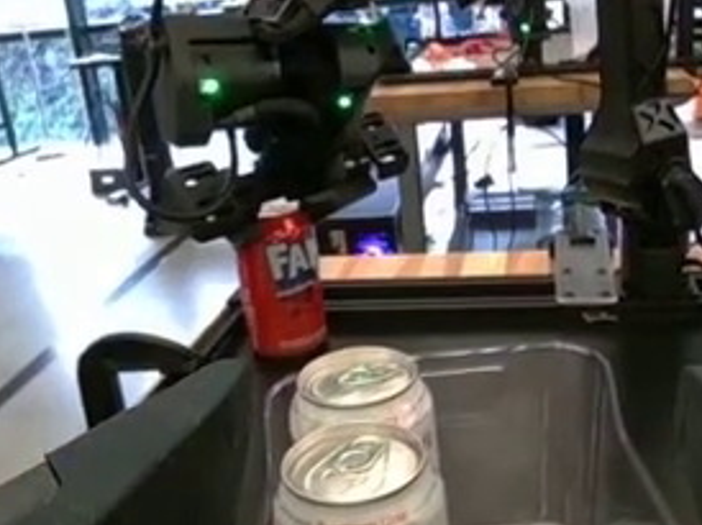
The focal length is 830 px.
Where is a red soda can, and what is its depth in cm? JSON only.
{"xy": [277, 262], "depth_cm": 66.4}
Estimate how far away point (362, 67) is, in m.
0.52
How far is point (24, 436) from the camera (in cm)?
225.1
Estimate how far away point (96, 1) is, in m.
4.57
